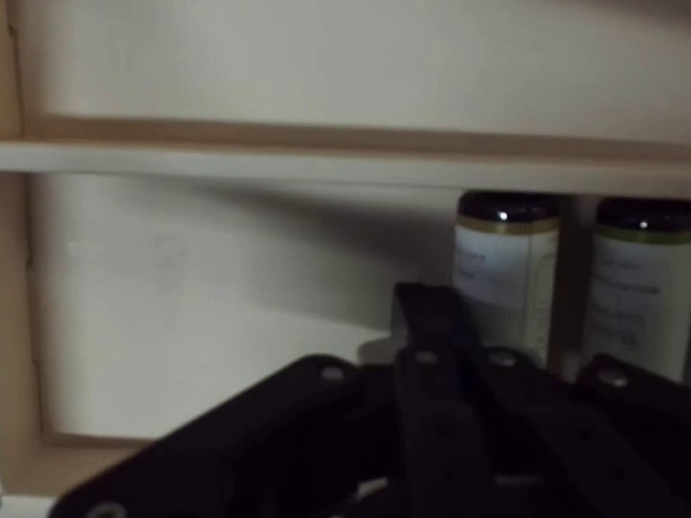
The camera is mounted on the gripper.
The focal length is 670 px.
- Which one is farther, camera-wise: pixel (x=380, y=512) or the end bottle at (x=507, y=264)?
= end bottle at (x=507, y=264)
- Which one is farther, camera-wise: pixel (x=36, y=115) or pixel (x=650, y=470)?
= pixel (x=36, y=115)
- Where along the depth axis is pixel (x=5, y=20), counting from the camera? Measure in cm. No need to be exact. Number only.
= 16
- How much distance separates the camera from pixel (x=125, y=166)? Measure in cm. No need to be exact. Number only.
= 16
